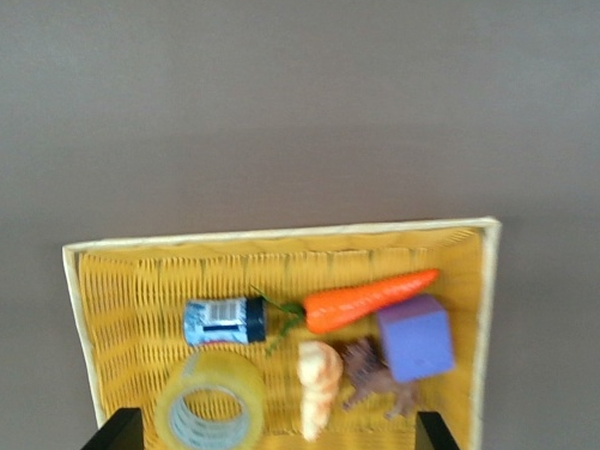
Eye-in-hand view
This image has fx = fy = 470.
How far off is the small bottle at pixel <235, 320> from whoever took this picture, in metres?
0.446
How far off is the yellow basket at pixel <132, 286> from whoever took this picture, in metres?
0.477
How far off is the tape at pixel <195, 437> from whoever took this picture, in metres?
0.494
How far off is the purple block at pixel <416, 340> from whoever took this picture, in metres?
0.437
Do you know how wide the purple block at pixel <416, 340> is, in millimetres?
65
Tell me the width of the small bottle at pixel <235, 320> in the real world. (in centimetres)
3.9
